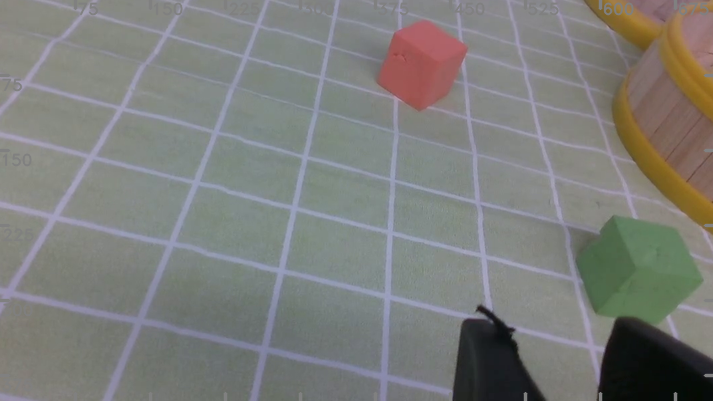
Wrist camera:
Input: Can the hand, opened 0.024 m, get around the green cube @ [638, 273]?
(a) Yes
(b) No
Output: (b) No
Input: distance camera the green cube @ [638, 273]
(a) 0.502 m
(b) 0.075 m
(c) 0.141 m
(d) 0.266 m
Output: (d) 0.266 m
